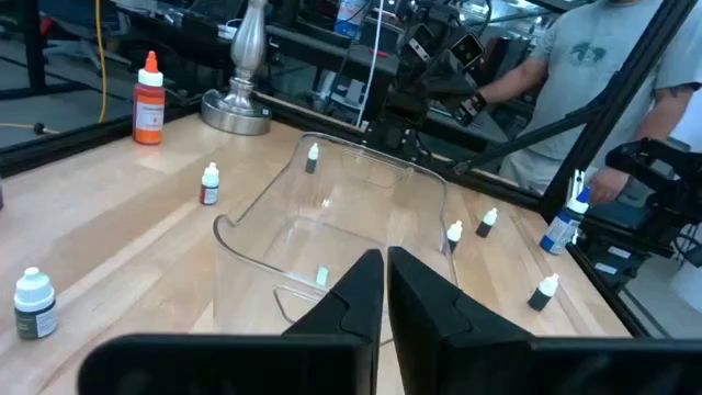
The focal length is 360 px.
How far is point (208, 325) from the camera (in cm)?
26.8
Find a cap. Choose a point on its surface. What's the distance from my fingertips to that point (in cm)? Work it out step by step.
Where the fingertips would meet: pixel (387, 263), depth ≈ 11.0 cm
Cap: pixel (35, 295), depth ≈ 21.0 cm
Forward = object depth - fingertip depth = 21.0 - 11.0 = 10.0 cm
Right of the fingertips ≈ -20.1 cm
Down from the fingertips ≈ 3.8 cm
Distance = √(forward² + right² + down²) = √(10.0² + (-20.1)² + 3.8²) = 22.8 cm
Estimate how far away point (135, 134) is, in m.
0.477
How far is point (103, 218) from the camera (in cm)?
33.1
